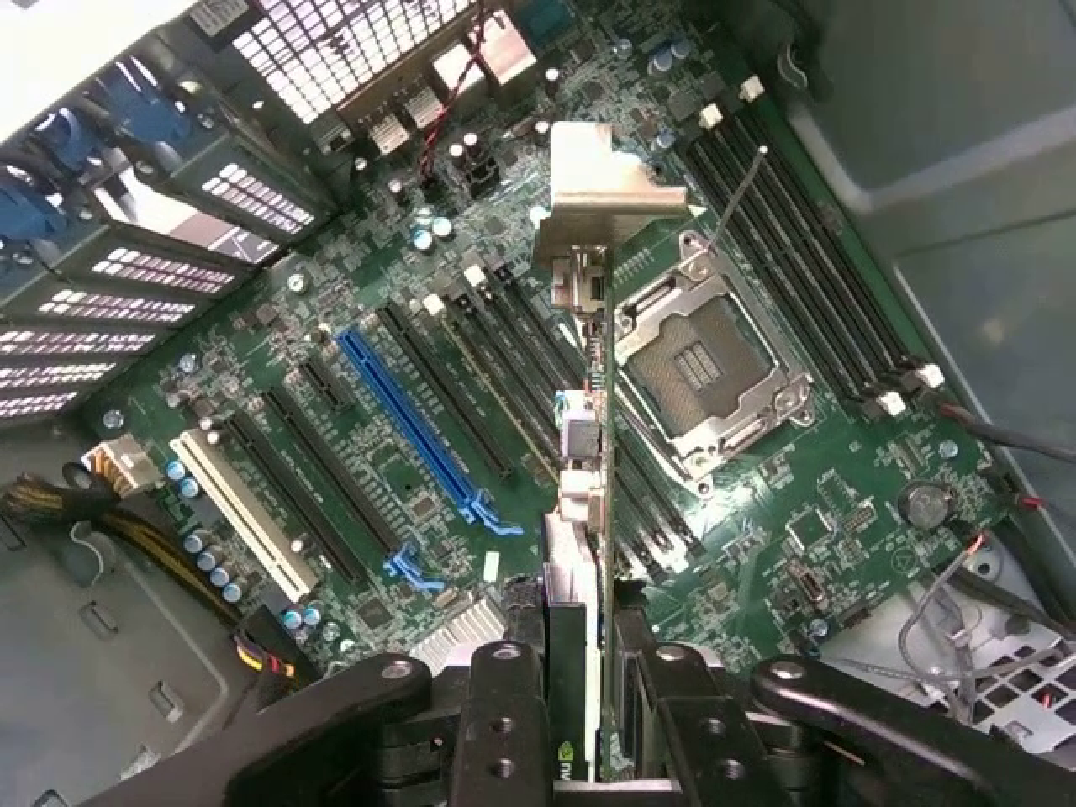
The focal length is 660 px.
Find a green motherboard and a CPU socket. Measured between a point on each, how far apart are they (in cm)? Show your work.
Green motherboard: pixel (804, 503), depth ≈ 30.0 cm
CPU socket: pixel (712, 377), depth ≈ 29.0 cm
Gap across the image ≈ 7.2 cm
Depth gap = 30.0 - 29.0 = 1.0 cm
Distance = sqrt(gap across the image^2 + depth gap^2) = sqrt(7.2^2 + 1.0^2) = 7.3 cm
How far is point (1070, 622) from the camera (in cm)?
32.2
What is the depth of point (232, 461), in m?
0.288
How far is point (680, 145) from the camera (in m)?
0.282
